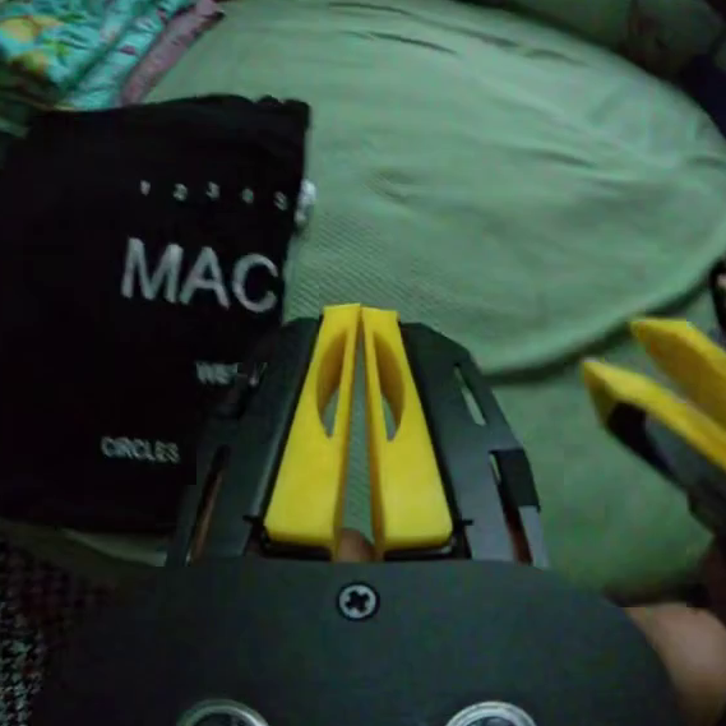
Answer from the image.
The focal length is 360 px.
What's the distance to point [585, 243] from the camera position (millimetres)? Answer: 388
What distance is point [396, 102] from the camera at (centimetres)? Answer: 44.0
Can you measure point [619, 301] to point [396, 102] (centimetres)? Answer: 41.7
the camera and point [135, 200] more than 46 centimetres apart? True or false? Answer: False.
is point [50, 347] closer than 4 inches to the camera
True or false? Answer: False.
